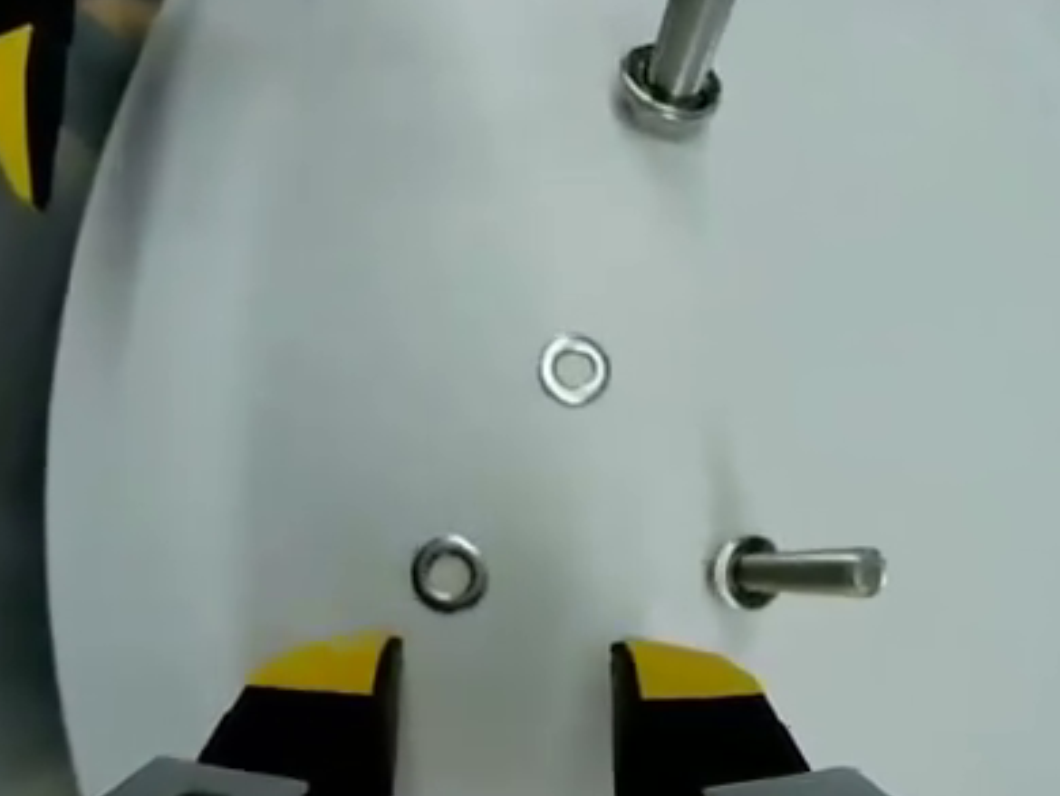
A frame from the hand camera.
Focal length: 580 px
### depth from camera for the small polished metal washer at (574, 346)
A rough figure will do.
around 16 centimetres

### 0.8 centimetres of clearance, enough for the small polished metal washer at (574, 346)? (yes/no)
no

